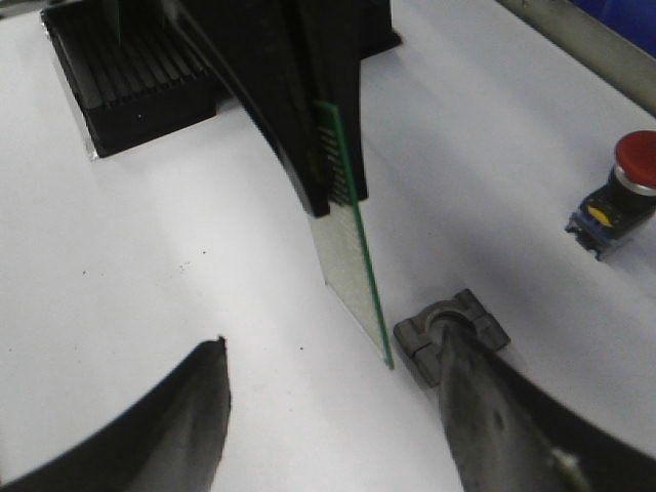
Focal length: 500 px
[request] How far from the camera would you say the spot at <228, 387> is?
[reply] 11.2 centimetres
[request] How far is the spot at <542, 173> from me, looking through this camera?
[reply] 35.9 centimetres
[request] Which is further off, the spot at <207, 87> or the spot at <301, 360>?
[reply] the spot at <207, 87>
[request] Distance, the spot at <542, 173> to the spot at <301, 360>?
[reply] 21.4 centimetres
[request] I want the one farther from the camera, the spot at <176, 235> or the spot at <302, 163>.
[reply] the spot at <176, 235>
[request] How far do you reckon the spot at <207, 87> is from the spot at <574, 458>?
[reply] 36.9 centimetres
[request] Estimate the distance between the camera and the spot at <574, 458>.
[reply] 6.6 centimetres
